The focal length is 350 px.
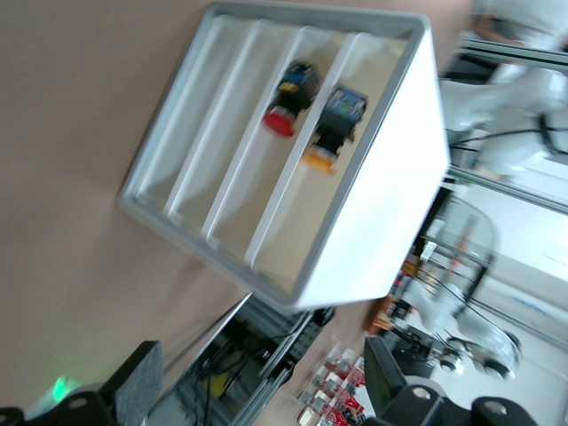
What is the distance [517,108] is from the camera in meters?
0.906

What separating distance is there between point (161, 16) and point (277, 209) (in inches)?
10.57

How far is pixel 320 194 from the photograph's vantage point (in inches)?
13.10

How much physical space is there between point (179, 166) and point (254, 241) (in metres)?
0.167

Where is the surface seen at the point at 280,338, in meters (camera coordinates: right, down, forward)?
(-0.030, 0.542, 1.530)

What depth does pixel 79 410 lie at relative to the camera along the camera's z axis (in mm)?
99

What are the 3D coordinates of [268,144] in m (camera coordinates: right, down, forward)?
(-0.020, -0.080, 0.380)

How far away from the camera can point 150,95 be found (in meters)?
0.422

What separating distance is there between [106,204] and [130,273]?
12.5 cm

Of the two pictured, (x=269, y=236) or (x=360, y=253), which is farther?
(x=360, y=253)

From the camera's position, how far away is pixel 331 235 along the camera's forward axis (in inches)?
11.84

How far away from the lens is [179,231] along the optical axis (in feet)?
1.295

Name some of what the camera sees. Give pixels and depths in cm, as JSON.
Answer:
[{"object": "lowest drawer", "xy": [188, 119], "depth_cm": 43.4}]

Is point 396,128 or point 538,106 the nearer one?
point 396,128

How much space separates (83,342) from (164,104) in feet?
1.164

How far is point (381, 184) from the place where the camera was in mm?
352

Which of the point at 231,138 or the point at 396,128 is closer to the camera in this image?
the point at 396,128

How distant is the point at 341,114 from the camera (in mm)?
321
